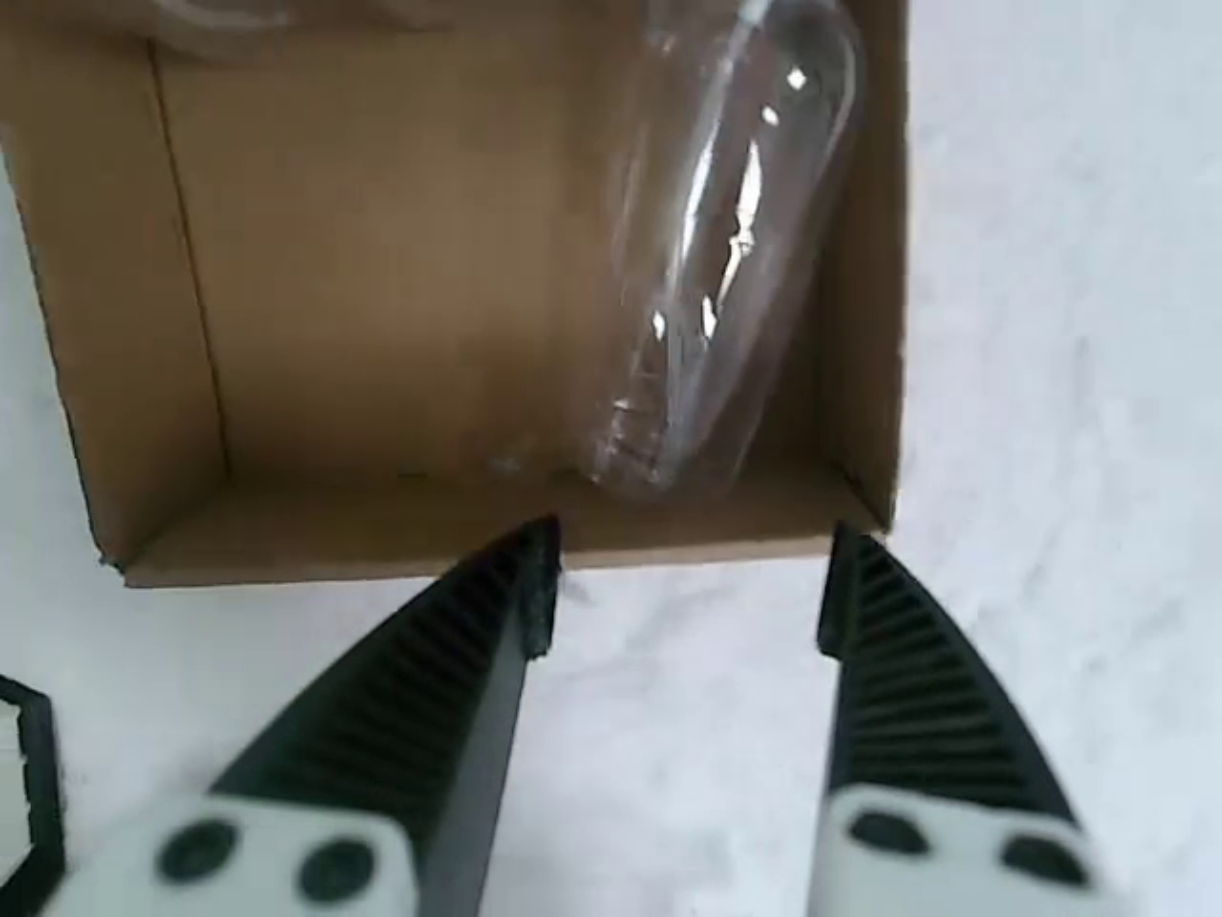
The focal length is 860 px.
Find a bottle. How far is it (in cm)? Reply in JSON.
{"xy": [749, 86], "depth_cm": 20.0}
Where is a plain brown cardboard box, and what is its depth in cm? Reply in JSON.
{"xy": [316, 256], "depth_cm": 21.5}
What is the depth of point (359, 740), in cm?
9.1
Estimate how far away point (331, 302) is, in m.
0.22
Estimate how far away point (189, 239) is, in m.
0.21
